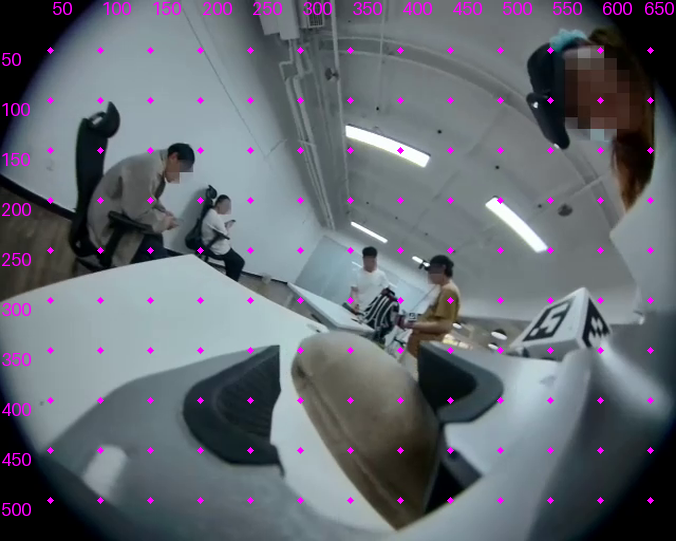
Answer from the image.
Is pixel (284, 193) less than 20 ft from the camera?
yes

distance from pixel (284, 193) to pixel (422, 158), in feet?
8.5 ft

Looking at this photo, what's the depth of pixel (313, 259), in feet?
17.2 ft

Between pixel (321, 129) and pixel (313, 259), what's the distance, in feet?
12.2 ft

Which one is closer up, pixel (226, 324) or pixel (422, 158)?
pixel (226, 324)

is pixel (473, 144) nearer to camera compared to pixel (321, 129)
yes

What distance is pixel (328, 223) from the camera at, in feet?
16.8 ft

